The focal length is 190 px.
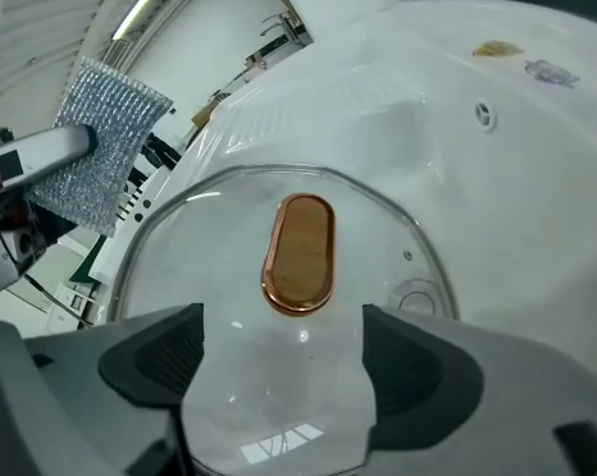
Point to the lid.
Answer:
(287, 429)

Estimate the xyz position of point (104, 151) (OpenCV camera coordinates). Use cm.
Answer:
(-14.0, -5.8, 9.0)

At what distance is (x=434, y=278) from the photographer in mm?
184

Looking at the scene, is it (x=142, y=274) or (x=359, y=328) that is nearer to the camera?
(x=142, y=274)

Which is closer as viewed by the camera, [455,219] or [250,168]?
[455,219]

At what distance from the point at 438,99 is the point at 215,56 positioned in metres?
4.292

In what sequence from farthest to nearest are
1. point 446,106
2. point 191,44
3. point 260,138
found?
point 191,44
point 260,138
point 446,106

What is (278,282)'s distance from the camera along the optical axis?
9.0 cm

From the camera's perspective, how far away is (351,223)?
0.797 feet

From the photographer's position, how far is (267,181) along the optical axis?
236 mm

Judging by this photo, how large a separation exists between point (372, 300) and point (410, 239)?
0.080 metres

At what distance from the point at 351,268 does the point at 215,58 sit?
4.345 meters

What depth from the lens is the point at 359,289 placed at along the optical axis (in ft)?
0.697

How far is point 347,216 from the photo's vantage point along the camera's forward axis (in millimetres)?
247

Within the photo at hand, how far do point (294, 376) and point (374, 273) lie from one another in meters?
0.143

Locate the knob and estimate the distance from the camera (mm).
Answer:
[300,252], 99 mm

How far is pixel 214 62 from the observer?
251.8 centimetres

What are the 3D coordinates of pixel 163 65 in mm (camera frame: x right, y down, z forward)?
(-2689, -3413, 2364)

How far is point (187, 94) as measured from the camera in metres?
2.967
